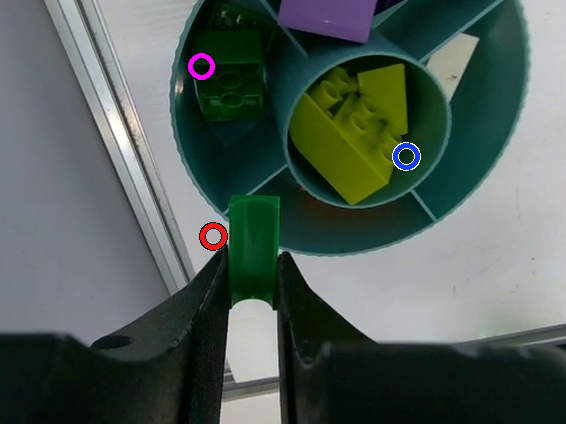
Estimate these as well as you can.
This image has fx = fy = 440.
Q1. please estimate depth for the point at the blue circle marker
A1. About 188mm.

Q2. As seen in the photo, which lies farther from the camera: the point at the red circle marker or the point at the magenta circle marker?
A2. The point at the red circle marker.

